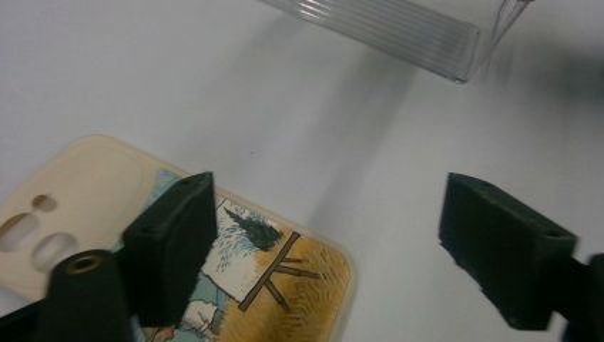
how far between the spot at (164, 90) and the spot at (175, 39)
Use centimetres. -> 5.6 centimetres
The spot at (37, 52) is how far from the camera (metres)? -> 0.211 metres
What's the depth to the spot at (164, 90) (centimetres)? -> 20.8 centimetres
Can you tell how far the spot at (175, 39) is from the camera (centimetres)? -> 23.7 centimetres
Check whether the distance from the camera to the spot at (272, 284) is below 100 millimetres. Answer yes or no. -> no
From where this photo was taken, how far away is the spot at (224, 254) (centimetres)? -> 15.3 centimetres
